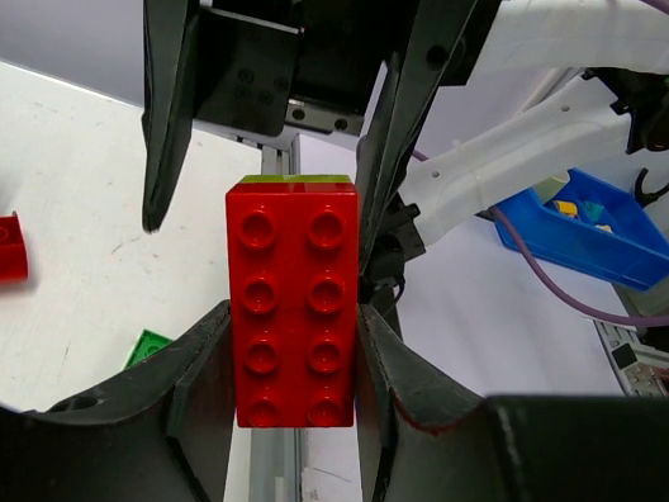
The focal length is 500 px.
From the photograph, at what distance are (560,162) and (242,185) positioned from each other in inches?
15.04

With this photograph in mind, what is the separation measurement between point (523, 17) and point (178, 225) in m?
0.372

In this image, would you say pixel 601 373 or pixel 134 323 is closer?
pixel 134 323

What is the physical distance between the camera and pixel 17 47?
59.7 centimetres

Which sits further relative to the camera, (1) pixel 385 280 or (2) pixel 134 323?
(1) pixel 385 280

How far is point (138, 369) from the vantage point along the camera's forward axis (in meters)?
0.091

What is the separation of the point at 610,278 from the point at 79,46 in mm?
910

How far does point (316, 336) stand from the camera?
126 mm

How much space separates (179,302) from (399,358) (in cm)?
39.5

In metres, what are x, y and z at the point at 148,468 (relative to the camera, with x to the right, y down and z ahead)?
(-0.026, 0.030, 0.067)

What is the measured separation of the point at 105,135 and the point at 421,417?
1.920ft

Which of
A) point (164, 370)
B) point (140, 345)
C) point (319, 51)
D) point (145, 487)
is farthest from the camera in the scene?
point (140, 345)

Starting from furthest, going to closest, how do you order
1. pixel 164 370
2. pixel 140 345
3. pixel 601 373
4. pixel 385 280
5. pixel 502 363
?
pixel 601 373 > pixel 502 363 > pixel 385 280 > pixel 140 345 > pixel 164 370

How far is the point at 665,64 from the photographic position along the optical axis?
369mm

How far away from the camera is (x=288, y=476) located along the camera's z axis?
1.302 feet

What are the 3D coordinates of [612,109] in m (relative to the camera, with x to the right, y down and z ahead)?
(0.228, -0.116, 0.416)

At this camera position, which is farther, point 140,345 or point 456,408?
point 140,345

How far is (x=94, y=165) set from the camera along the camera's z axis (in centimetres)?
52.2

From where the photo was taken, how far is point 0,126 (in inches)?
19.57

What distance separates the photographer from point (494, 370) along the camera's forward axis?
60.4 cm

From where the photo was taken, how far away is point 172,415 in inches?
3.08

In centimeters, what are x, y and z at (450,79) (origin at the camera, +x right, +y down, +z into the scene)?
(7.1, -10.6, 31.0)

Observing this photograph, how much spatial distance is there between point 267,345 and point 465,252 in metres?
0.659
